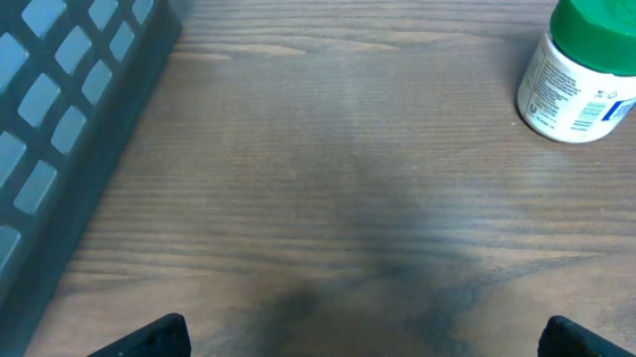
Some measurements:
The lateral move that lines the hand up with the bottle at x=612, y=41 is 0.123 meters right.
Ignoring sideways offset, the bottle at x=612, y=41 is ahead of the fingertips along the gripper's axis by 0.125 meters.
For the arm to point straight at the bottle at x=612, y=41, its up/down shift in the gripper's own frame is 0.066 meters up.
